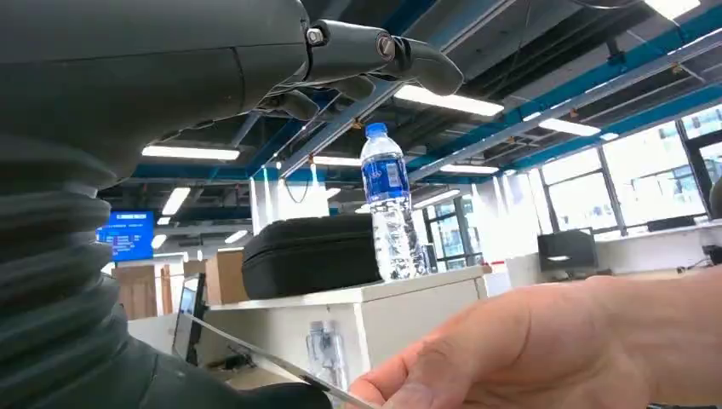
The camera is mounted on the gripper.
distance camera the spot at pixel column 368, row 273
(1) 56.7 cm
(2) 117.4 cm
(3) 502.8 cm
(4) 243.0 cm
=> 1
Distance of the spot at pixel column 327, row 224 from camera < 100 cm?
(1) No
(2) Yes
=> 2
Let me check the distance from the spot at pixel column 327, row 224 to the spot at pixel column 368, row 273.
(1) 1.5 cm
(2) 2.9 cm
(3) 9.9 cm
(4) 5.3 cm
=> 3
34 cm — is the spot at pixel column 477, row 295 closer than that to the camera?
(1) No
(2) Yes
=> 1
